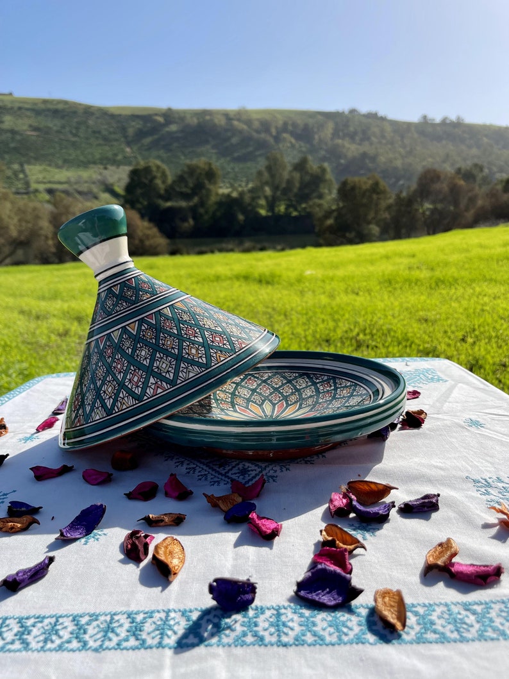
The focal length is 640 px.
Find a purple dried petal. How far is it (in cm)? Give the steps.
Pixel: (326, 586)
Endpoints: (297, 583), (363, 590)
Apparent size = √((363 − 297)² + (590 − 583)²) = 66 px
Physical size ≈ 4.9 cm
Depth = focal length × physical size / apparent size = 640 × 4.9 / 66 = 47.5 cm
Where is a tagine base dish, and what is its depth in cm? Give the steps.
Pixel: (289, 408)
Endpoints: (147, 433), (405, 386)
Apparent size = √((405 − 147)² + (433 − 386)²) = 262 px
Physical size ≈ 29.2 cm
Depth = focal length × physical size / apparent size = 640 × 29.2 / 262 = 71.3 cm
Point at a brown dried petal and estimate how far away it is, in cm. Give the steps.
Pixel: (369, 491)
Endpoints: (347, 489), (396, 490)
Apparent size = √((396 − 347)² + (490 − 489)²) = 49 px
Physical size ≈ 4.5 cm
Depth = focal length × physical size / apparent size = 640 × 4.5 / 49 = 58.8 cm
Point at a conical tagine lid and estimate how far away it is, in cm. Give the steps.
Pixel: (146, 340)
Endpoints: (99, 209), (170, 413)
Apparent size = √((170 − 99)² + (413 − 209)²) = 216 px
Physical size ≈ 22.4 cm
Depth = focal length × physical size / apparent size = 640 × 22.4 / 216 = 66.4 cm
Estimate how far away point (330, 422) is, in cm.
58.3
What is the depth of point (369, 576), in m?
0.486
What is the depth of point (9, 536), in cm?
56.1
